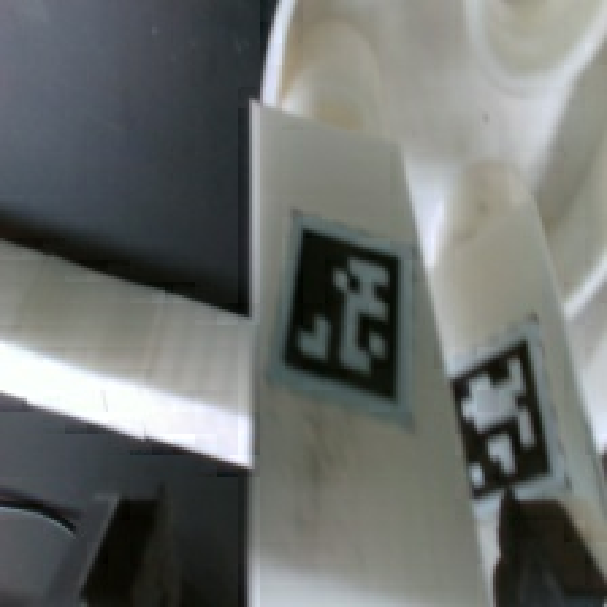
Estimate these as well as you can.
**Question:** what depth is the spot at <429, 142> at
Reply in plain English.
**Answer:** That's 0.137 metres.

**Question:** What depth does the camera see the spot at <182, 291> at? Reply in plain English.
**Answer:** The depth is 0.191 metres.

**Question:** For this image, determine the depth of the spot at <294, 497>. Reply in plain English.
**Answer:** The depth is 0.064 metres.

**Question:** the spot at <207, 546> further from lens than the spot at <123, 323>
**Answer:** yes

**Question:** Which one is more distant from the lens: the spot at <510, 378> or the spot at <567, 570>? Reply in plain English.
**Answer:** I'd go with the spot at <510, 378>.

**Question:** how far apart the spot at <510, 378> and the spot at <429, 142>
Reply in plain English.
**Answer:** approx 0.051 metres

